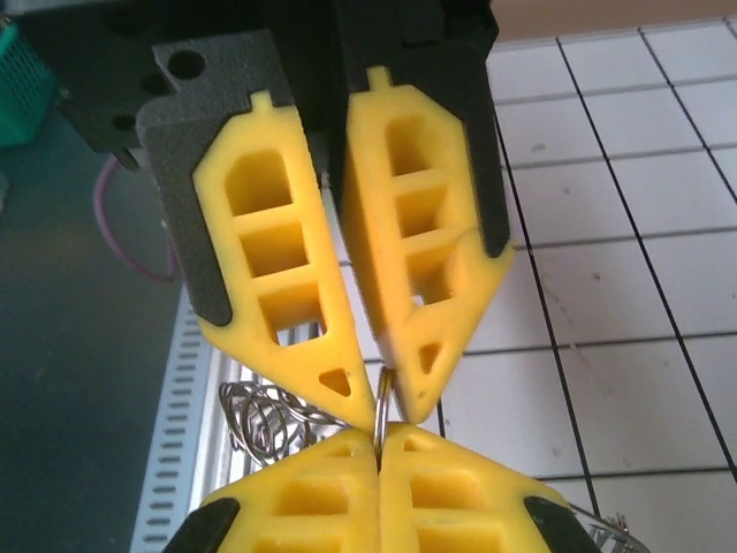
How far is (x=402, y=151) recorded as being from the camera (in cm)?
8.8

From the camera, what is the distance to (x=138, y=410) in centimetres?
38.4

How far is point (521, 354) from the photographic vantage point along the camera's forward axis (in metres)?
0.374

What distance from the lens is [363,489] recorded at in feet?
0.216

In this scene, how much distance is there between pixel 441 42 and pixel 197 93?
44 millimetres

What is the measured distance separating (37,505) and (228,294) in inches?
15.88

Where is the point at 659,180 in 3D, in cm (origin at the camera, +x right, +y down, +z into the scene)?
(28.8, -10.0, 44.6)

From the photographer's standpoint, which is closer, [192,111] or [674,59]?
[192,111]

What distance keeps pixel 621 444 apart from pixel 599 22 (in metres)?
0.525

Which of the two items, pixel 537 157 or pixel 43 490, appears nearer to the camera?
pixel 43 490

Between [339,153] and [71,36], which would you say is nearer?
[71,36]

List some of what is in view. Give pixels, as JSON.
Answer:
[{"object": "ring", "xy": [381, 403]}]

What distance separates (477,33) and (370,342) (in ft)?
1.007

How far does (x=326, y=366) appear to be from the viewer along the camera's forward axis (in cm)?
8.0

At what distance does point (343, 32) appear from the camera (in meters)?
0.077

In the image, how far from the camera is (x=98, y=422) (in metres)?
0.382

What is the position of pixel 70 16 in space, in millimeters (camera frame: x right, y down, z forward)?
(-48, -43, 73)

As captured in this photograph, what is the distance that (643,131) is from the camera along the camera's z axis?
1.572 feet
